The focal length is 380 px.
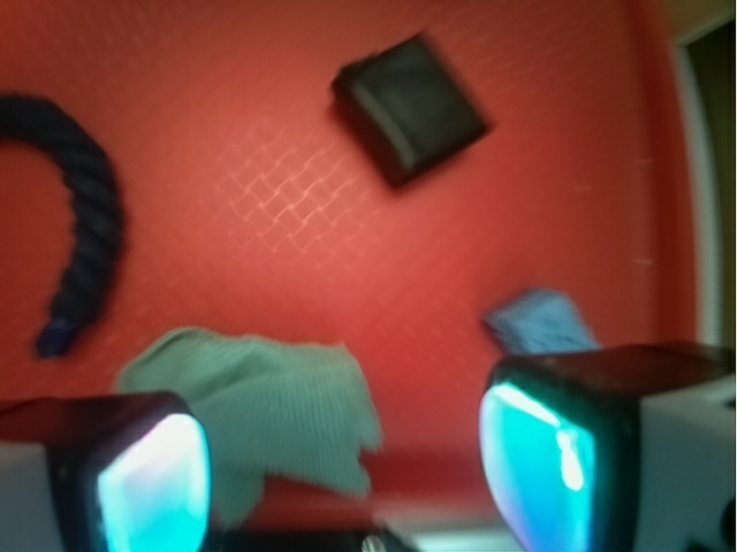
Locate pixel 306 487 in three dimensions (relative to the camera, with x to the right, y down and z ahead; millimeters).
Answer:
(-16, 75, 135)

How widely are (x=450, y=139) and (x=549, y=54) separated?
0.086 metres

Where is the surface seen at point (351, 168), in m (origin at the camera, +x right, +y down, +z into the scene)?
(0.001, -0.046, 0.155)

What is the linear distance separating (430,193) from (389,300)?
48 mm

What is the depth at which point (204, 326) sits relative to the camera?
0.143 m

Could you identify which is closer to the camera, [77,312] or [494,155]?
[77,312]

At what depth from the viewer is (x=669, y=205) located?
0.569 ft

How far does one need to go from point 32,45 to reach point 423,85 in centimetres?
15.7

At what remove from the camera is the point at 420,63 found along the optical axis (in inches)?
5.47

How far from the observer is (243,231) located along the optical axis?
0.147 metres

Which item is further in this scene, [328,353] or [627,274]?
[627,274]

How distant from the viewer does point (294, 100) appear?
152 mm

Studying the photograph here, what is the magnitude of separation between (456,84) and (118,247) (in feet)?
0.460

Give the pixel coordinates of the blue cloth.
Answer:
(271, 415)

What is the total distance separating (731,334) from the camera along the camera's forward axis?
0.605 ft

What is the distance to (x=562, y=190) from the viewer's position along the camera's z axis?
171mm

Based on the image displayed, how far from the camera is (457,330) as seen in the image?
6.27 inches
